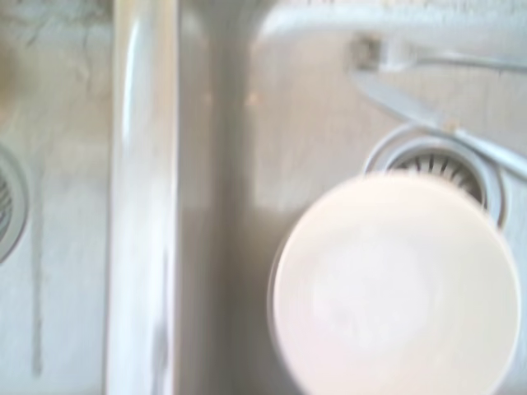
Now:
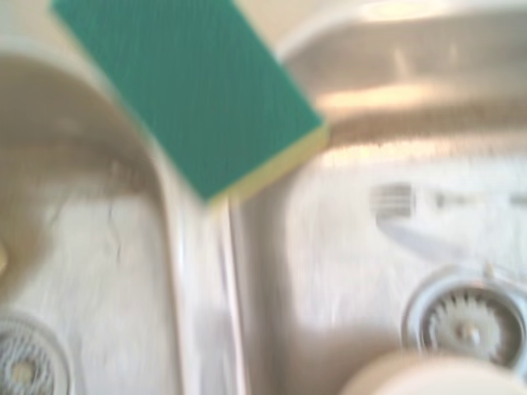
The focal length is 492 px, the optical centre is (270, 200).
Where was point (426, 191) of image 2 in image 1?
[399, 43]
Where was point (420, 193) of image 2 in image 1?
[393, 45]
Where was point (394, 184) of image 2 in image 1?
[368, 34]
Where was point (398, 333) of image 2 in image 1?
hidden
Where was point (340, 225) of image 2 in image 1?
[312, 70]
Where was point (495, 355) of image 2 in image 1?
hidden
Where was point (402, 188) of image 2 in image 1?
[376, 39]
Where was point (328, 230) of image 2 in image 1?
[300, 74]
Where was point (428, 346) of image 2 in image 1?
hidden
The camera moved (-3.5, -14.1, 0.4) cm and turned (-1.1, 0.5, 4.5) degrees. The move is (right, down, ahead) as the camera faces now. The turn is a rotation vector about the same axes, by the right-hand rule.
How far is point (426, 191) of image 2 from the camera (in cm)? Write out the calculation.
Same point in image 1: (399, 43)
Lens distortion: small
With the camera's turn undone = (399, 43) rotated by (1.1, -0.5, -4.5) degrees = (382, 23)
Parallax in y = 23 - 191 = -168 px
Pixels from centre = 23 - 200 = -177 px
Depth = (focal length * move down - pixels from centre * move ahead) / parallax = (492 * (-14.1) - (-177) * 0.4) / (-168) = (-6937.2 - (-70.8)) / (-168) = -6866.4 / (-168) = 40.9 cm
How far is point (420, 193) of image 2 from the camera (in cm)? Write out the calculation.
Same point in image 1: (393, 45)
Lens distortion: small
With the camera's turn undone = (393, 45) rotated by (1.1, -0.5, -4.5) degrees = (376, 26)
Parallax in y = 26 - 193 = -167 px
Pixels from centre = 26 - 200 = -174 px
Depth = (focal length * move down - pixels from centre * move ahead) / parallax = (492 * (-14.1) - (-174) * 0.4) / (-167) = (-6937.2 - (-69.6)) / (-167) = -6867.6 / (-167) = 41.1 cm
